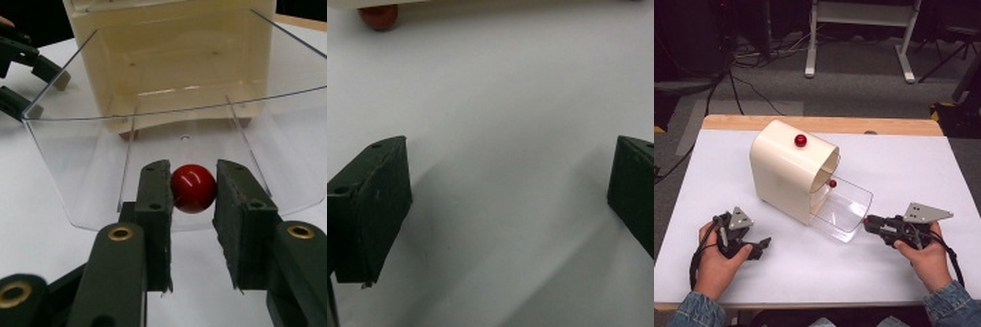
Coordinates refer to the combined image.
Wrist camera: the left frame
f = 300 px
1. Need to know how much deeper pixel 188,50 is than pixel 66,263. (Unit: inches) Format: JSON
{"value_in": 4.3}
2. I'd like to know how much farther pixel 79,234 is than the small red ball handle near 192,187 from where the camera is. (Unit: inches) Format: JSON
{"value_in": 3.3}
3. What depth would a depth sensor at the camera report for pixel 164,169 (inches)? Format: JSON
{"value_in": 3.8}
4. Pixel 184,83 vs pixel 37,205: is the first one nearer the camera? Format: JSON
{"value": false}
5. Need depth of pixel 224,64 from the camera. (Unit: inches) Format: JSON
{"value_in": 11.2}
